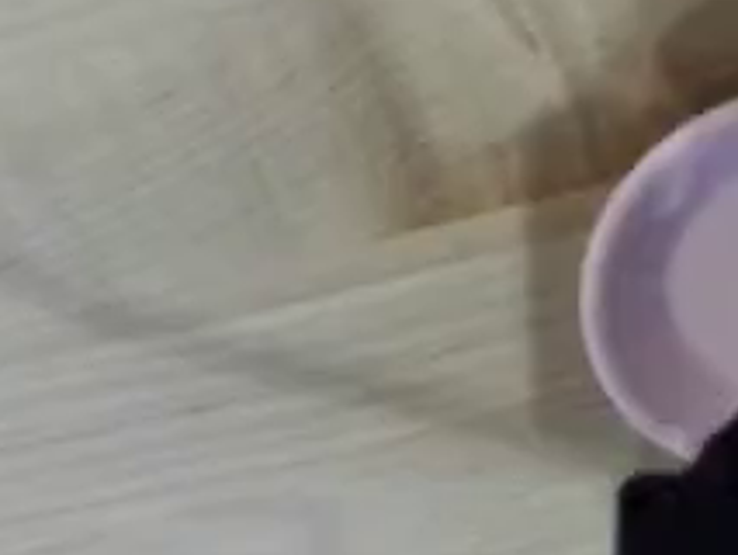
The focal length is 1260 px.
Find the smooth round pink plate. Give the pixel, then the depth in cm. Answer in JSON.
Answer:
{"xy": [729, 272], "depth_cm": 22.9}

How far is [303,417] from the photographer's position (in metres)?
0.256

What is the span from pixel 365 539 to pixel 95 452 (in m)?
0.057

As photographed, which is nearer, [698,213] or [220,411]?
[698,213]

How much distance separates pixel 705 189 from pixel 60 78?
0.113 metres

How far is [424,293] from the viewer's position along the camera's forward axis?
0.793 ft

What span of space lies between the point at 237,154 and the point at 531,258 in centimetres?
5.6

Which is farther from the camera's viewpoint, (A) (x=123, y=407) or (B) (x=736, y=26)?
(A) (x=123, y=407)

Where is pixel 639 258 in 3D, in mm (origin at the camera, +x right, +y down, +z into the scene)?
(49, -4, 225)

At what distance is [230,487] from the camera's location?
0.265m

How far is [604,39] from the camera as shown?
0.217m

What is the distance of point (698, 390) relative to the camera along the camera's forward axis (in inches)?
9.34

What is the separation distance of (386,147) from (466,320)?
0.123 ft

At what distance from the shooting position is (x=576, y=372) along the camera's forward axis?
246 mm

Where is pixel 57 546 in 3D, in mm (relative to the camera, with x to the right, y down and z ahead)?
(-63, 56, 275)

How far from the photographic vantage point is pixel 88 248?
244 mm

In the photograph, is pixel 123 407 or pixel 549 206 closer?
pixel 549 206

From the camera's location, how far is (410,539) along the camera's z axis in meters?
0.268
